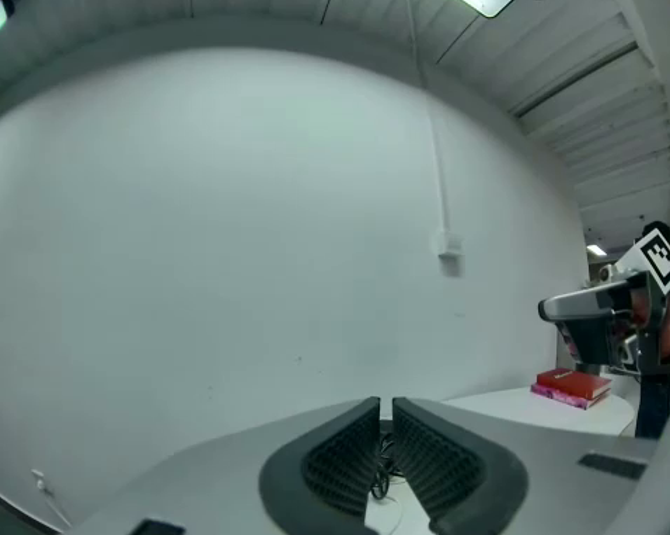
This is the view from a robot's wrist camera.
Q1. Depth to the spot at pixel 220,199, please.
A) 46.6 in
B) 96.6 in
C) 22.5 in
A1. C

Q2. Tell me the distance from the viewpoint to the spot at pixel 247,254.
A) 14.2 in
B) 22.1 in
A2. B

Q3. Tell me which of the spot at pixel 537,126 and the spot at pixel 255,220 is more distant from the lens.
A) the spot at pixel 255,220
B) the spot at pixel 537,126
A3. B

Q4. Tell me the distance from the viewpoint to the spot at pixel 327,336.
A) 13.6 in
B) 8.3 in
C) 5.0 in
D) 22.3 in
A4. D

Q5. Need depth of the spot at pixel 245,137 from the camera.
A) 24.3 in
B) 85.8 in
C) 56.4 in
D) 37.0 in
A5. A

